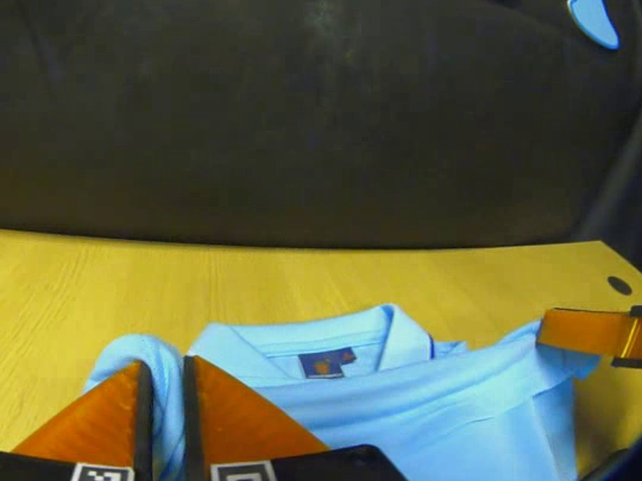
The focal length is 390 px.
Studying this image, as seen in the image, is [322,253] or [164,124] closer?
[164,124]

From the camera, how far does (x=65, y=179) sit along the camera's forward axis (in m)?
0.251

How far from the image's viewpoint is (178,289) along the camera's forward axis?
0.884 ft

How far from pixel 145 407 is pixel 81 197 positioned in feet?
0.791

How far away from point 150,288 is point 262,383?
0.123 meters

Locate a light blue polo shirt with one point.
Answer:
(457, 435)

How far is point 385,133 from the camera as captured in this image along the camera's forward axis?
1.018 ft

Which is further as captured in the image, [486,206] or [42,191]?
[486,206]

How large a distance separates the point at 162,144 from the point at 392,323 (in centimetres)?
22.8

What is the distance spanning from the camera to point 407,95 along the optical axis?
0.297 m

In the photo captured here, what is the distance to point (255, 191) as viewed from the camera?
306mm

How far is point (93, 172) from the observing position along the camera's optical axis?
0.255 meters

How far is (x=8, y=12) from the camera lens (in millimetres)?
160

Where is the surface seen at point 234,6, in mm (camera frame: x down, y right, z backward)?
(-189, -46, -221)

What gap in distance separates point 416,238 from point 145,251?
265mm

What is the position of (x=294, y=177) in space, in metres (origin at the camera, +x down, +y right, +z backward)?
(-0.058, -0.021, -0.309)

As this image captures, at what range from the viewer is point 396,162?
328 mm

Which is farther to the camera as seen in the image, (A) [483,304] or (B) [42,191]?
(A) [483,304]
